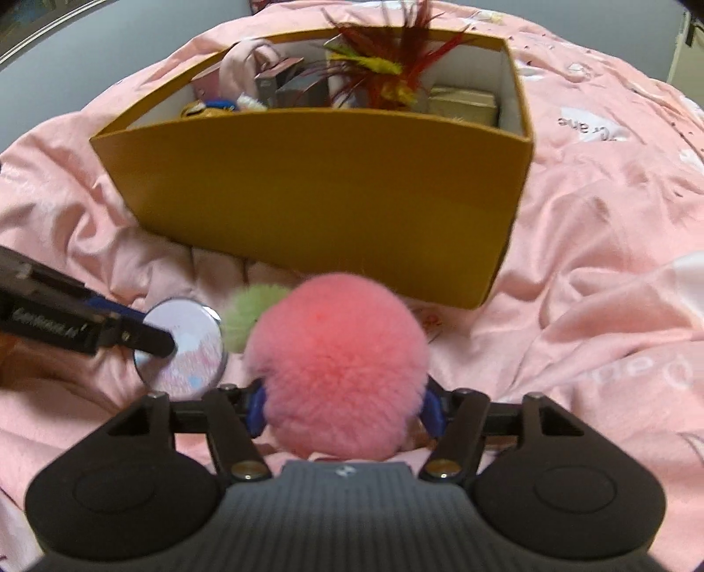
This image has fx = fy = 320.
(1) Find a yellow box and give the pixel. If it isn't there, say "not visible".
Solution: (317, 192)
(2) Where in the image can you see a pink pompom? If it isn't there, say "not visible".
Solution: (339, 365)
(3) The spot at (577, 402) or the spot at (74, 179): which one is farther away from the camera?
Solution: the spot at (74, 179)
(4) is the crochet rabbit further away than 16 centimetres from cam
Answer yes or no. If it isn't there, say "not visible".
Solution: not visible
